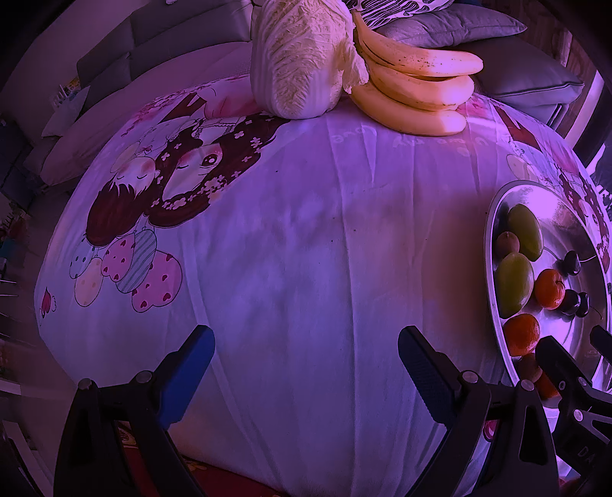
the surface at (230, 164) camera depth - 23.5 cm
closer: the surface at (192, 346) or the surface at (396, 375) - The surface at (192, 346)
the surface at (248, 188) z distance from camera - 21.6 cm
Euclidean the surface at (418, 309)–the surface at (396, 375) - 5.1 cm
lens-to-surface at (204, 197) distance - 22.1 cm
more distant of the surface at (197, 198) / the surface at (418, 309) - The surface at (197, 198)
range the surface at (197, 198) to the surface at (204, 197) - 1.0 cm
